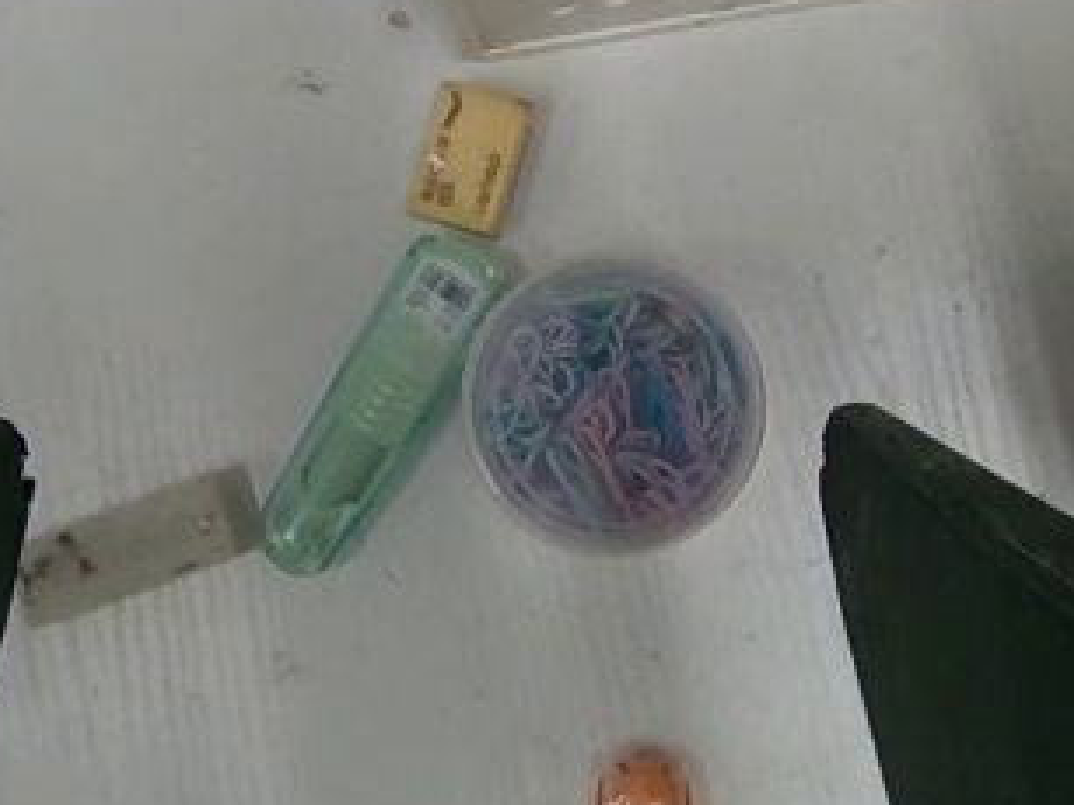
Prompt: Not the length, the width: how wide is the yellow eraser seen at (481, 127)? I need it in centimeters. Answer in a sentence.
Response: Width-wise, the yellow eraser seen at (481, 127) comes in at 2.2cm.

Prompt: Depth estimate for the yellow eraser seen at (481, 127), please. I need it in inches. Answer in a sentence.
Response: Looking through the camera, the yellow eraser seen at (481, 127) is about 12.6in away.

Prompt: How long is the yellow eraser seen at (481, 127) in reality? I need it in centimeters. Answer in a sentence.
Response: Tip to tip, the yellow eraser seen at (481, 127) measures about 3.2cm.

